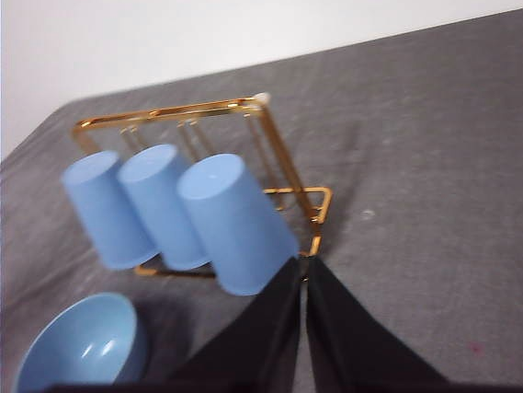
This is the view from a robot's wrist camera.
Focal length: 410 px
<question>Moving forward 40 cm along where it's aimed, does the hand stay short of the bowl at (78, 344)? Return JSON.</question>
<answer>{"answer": false}</answer>
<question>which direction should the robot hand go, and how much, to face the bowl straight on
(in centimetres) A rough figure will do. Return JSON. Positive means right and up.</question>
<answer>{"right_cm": -22, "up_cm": -24}</answer>
